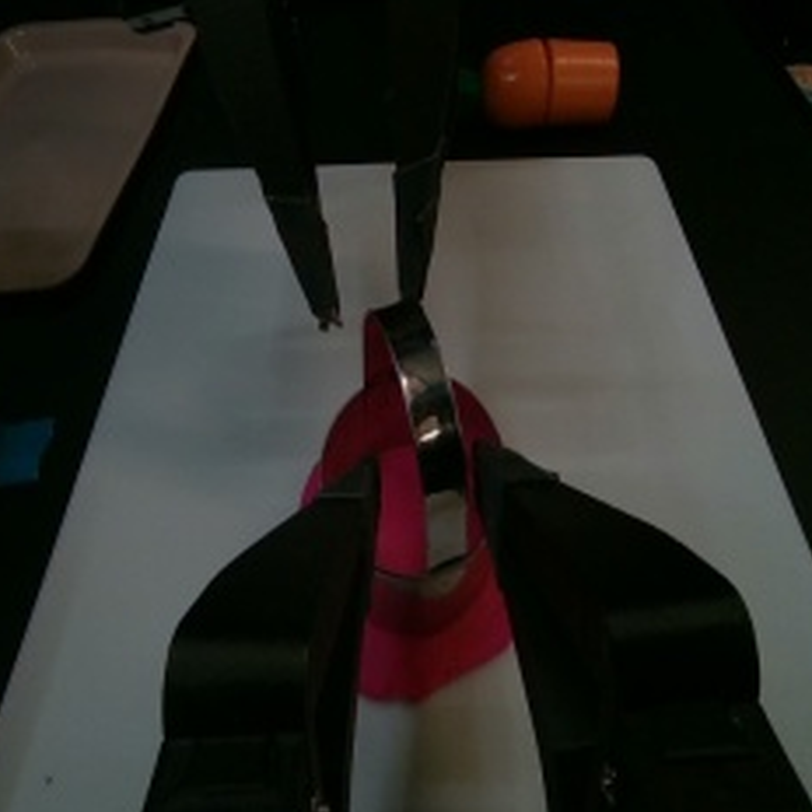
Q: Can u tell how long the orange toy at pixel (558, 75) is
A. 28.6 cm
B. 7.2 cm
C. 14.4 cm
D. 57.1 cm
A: B
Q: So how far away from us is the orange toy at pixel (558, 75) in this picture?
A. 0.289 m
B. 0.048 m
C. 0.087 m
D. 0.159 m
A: A
